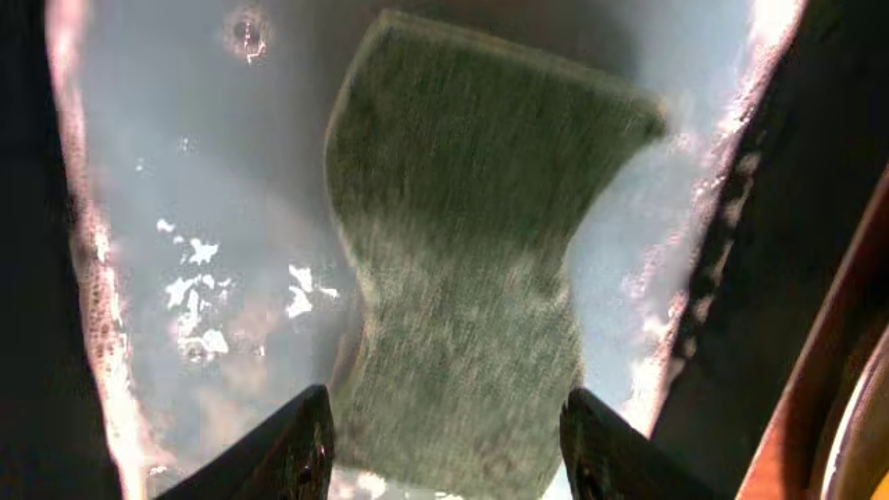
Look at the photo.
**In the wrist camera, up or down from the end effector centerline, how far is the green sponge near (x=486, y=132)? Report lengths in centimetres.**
5.1 centimetres up

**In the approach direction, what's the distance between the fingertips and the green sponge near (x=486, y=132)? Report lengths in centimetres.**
3.2 centimetres

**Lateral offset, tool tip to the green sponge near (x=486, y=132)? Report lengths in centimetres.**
1.0 centimetres right

